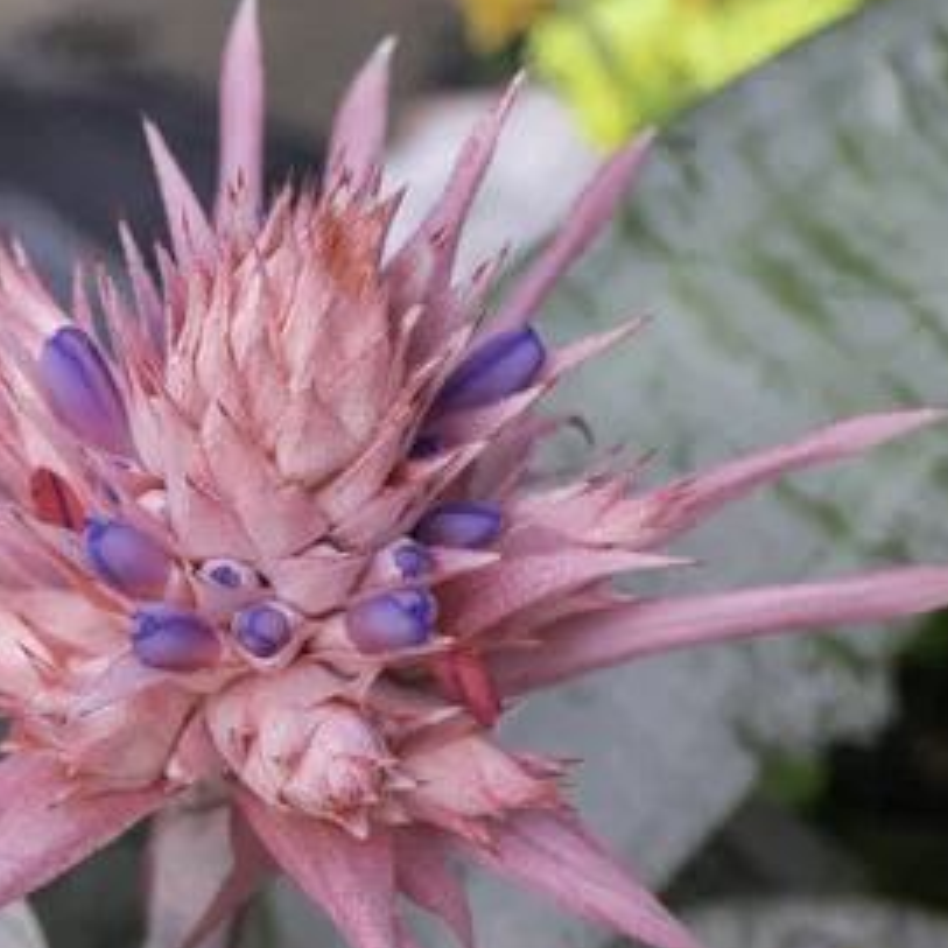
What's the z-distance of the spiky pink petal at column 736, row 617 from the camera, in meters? approx. 0.364 meters
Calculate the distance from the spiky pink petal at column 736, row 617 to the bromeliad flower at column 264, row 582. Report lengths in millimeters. approx. 59 millimeters
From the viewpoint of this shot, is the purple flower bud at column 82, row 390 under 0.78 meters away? yes
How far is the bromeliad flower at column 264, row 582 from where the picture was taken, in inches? approx. 13.8 inches
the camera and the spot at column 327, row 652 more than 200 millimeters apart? yes
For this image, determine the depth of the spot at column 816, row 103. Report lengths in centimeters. approx. 46.7 centimeters
